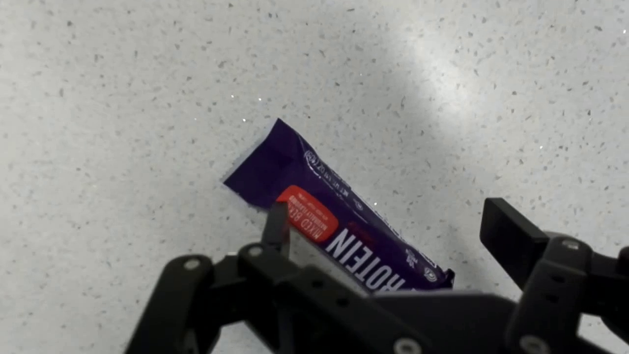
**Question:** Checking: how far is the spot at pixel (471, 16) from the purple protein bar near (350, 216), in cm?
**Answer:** Approximately 12.6 centimeters.

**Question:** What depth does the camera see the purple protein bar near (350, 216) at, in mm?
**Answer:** Roughly 196 millimeters from the viewpoint.

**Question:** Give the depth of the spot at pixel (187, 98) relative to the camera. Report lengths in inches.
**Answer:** I'd estimate 7.9 inches.

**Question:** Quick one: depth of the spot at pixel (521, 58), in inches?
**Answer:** Looks like 7.8 inches.

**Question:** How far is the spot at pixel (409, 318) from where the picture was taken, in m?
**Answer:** Approximately 0.085 meters.

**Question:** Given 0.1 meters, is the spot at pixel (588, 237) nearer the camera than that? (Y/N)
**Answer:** N

